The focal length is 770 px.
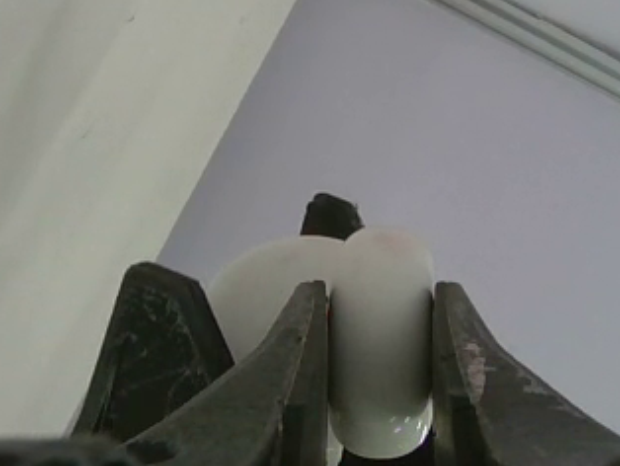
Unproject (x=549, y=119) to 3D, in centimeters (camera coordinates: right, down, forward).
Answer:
(26.0, -12.3, 80.9)

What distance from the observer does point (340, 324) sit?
0.135 meters

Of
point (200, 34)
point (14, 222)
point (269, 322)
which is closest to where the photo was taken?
point (269, 322)

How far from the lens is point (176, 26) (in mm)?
405

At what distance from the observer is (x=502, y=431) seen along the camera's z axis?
0.080 m

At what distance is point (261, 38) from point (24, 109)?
1.376 feet

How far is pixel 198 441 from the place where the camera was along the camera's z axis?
80 millimetres

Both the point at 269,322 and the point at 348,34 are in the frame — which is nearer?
the point at 269,322

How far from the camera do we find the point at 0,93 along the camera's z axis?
0.834 feet

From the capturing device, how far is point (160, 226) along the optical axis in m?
0.661

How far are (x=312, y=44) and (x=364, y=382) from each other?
0.706 m

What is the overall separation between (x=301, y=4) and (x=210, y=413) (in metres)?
0.764

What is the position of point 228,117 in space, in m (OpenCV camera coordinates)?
(-0.073, -0.106, 0.710)

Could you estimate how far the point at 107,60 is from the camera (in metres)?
0.331

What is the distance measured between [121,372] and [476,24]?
75.0 cm

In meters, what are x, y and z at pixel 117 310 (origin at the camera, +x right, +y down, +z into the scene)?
(-0.033, 0.013, 0.139)

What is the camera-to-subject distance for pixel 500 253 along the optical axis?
0.790 meters

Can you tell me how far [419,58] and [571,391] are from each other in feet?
1.261

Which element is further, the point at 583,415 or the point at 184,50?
the point at 184,50

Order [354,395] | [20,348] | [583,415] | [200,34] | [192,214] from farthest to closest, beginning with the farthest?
[192,214] → [200,34] → [20,348] → [354,395] → [583,415]

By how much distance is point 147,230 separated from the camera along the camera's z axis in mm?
610

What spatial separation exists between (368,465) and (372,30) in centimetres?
64.2

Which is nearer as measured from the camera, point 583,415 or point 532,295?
point 583,415
